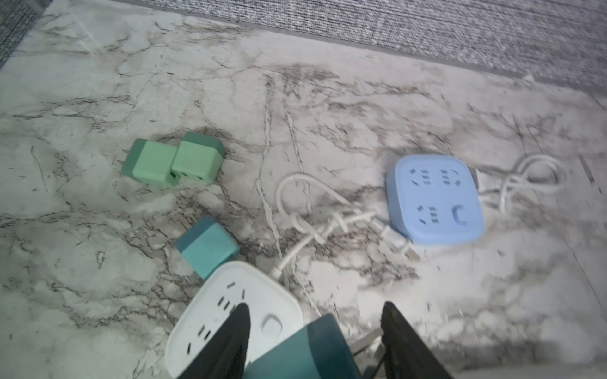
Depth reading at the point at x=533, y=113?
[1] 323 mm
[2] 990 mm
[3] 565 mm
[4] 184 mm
[1]
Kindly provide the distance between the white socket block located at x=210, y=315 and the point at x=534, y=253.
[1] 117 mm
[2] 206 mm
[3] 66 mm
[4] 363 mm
[4]
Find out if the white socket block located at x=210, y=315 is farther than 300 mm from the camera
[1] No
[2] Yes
[1]
